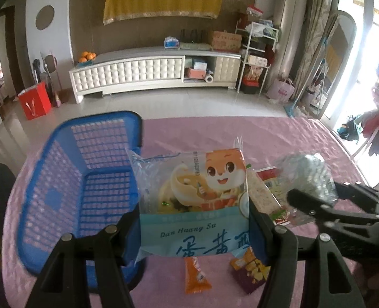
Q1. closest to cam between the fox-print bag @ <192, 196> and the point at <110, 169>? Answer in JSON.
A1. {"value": "fox-print bag @ <192, 196>"}

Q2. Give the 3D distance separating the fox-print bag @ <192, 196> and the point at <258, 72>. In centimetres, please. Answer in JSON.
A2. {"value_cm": 178.6}

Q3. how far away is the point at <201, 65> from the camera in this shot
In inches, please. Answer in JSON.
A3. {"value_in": 55.5}

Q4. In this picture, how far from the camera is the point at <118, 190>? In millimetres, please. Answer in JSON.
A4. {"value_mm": 295}

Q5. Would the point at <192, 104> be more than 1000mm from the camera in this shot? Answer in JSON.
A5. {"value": true}

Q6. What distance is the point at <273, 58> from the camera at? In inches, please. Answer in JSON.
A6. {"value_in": 51.6}

